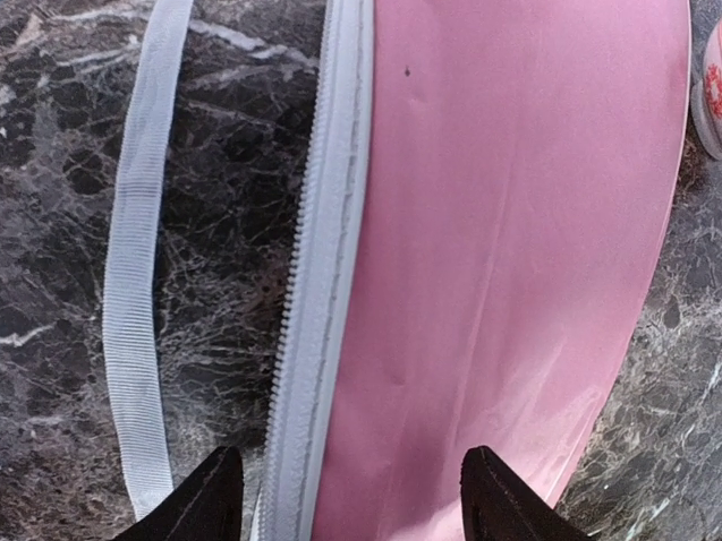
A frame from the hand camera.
is the camera less than 67 mm away from the point at (x=239, y=182)
Answer in JSON.
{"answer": false}
Camera distance of the point at (x=585, y=376), in mm? No need to be exact. Answer in JSON.
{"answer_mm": 140}
Estimate, in the real 3D scene, the distance from the point at (x=555, y=154) to the point at (x=585, y=376). I need it in mm. No need to be exact. Answer in JSON.
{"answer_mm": 91}
Give me the direct distance from the point at (x=239, y=182) to the point at (x=260, y=128). I need it in mm. No need to be exact. Answer in JSON.
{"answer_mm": 19}
Distance of the point at (x=507, y=344) from the lens, in mm? No need to be exact. Answer in JSON.
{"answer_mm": 129}
Estimate the real-world distance between the point at (x=507, y=344) and the point at (x=277, y=140). I need it in mm. No need to be exact. Answer in JSON.
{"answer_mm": 104}
Give me the depth of the point at (x=555, y=154). I need it in mm. No need to be exact. Answer in JSON.
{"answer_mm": 130}
